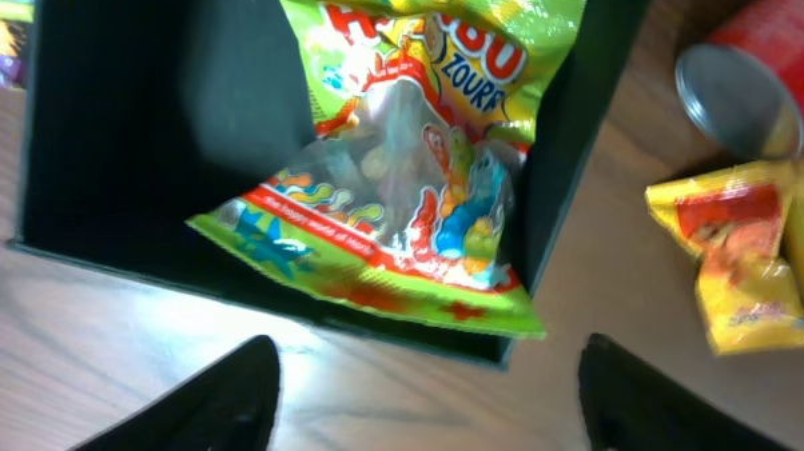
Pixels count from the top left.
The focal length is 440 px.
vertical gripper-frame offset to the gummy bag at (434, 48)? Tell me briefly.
Estimate: 0.057 m up.
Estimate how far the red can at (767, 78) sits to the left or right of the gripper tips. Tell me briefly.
Something like 0.139 m to the right.
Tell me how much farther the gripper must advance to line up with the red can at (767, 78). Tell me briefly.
0.110 m forward.
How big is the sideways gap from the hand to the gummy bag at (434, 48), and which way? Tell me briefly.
0.004 m to the right, approximately.
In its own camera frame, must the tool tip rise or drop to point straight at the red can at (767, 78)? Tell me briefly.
Up, in the image.
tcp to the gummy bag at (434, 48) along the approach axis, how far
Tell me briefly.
0.123 m or so.
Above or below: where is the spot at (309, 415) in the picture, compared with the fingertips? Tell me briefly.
In the picture, the spot at (309, 415) is below the fingertips.
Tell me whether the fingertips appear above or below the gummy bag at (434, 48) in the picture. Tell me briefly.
In the picture, the fingertips are below the gummy bag at (434, 48).
